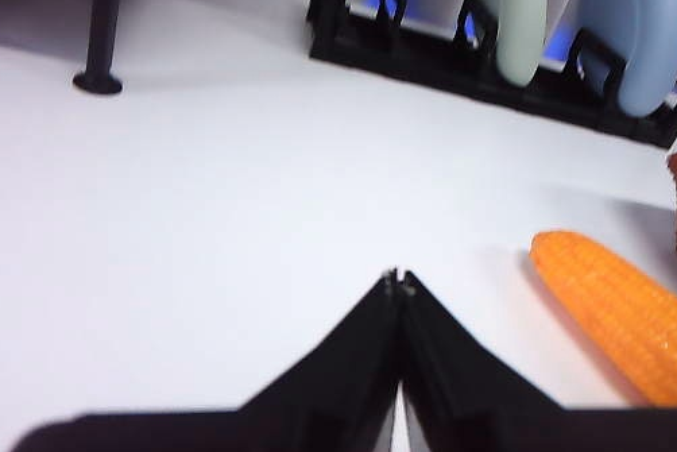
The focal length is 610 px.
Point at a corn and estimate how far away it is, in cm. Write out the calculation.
Pixel: (638, 316)
Edge pixels: (607, 360), (670, 292)
Size in pixels = sqrt((670 - 607)^2 + (360 - 292)^2) = 93 px
True size: about 4.7 cm
Distance = focal length * true size / size in pixels = 610 * 4.7 / 93 = 30.8 cm
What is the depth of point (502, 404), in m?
0.079
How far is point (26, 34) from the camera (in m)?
0.415
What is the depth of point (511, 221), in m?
0.425
